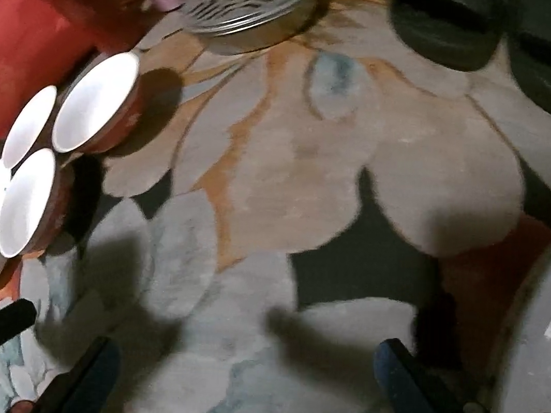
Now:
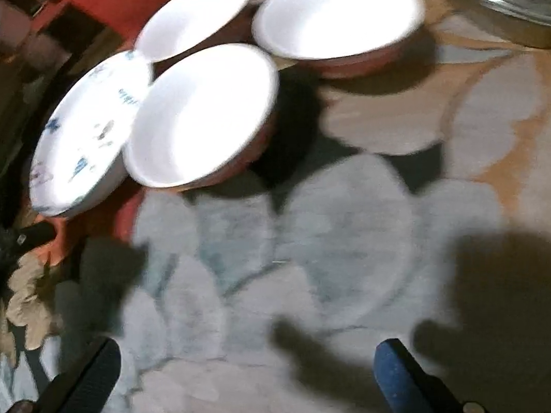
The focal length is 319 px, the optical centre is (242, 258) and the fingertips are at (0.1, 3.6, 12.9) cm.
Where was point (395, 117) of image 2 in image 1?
[143, 164]
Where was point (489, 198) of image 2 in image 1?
[202, 199]
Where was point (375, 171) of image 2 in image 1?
[129, 210]
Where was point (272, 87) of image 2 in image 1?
[53, 178]
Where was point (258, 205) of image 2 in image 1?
[73, 255]
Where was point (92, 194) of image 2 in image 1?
out of view
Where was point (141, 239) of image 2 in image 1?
[23, 294]
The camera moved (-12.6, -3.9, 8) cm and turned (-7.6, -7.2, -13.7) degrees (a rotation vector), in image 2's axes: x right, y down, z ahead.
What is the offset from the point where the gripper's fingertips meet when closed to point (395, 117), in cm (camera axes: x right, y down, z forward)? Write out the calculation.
Same point in image 1: (143, 164)
Lens distortion: too large to triangulate
Depth: about 17.1 cm
Right of the camera: about 9.7 cm
Down from the camera: about -9.0 cm
From the fingertips = (right, down, depth) - fingertips = (9.7, -9.0, 17.1) - (0.1, 3.6, 12.9) = (9.6, -12.6, 4.2) cm
Between the fingers? no
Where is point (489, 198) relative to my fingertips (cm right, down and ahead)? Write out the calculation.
Same point in image 1: (202, 199)
Lens distortion: too large to triangulate
Depth: about 13.8 cm
Right of the camera: about 13.9 cm
Down from the camera: about -3.4 cm
From the fingertips = (right, down, depth) - fingertips = (13.9, -3.4, 13.8) - (0.1, 3.6, 12.9) = (13.8, -7.0, 0.9) cm
Between the fingers? no
